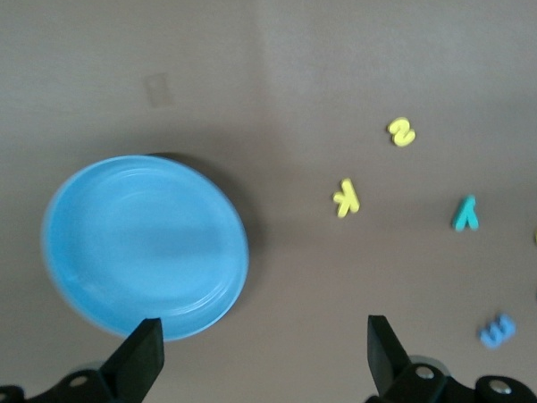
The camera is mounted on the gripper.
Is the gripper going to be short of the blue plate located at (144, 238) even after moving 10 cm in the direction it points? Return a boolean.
true

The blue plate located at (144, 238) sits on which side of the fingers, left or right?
left

